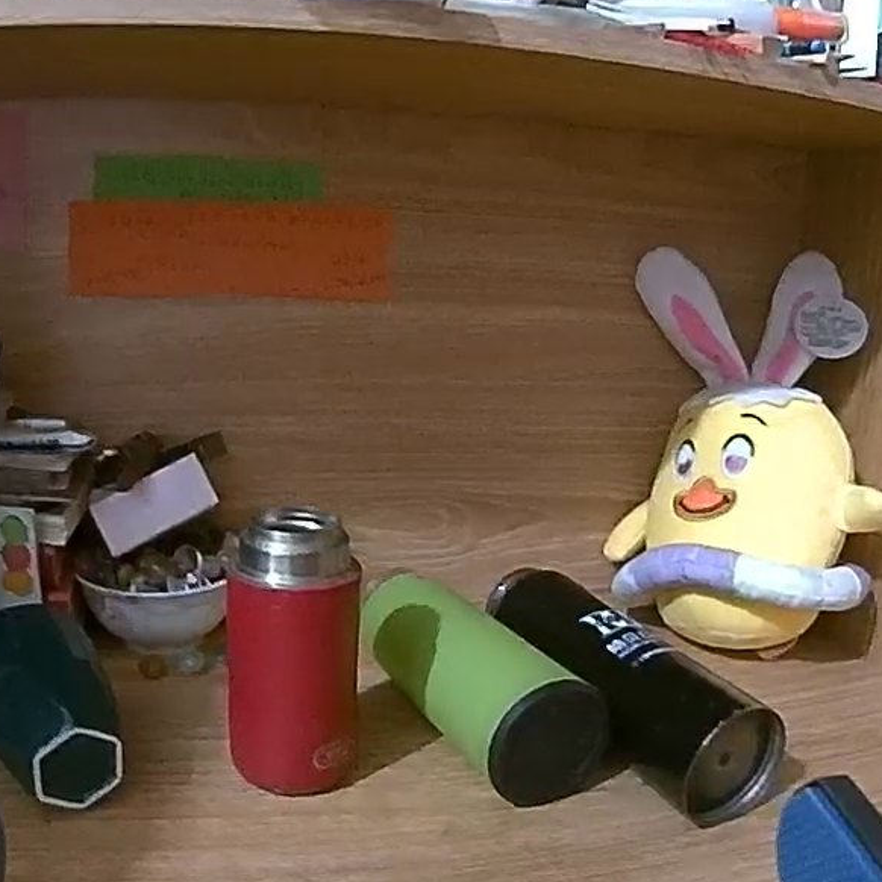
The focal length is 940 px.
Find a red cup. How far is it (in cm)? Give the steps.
Location: (296, 656)
Edge pixels: (226, 651), (358, 651)
Span in pixels = 358 - 226 = 132 px
Physical span ≈ 6.0 cm
Distance from the camera = focal length · physical span / span in pixels = 940 · 6.0 / 132 = 42.7 cm
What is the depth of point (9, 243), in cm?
54.8
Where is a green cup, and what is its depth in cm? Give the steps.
Location: (481, 687)
Edge pixels: (440, 734), (526, 643)
Span in pixels = √((526 - 440)² + (734 - 643)²) = 125 px
Physical span ≈ 6.1 cm
Distance from the camera = focal length · physical span / span in pixels = 940 · 6.1 / 125 = 45.9 cm
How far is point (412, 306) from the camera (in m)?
0.618
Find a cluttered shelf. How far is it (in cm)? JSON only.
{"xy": [334, 35], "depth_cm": 36.3}
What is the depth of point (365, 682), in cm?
54.7
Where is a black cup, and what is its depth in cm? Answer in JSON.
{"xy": [637, 694], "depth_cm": 43.6}
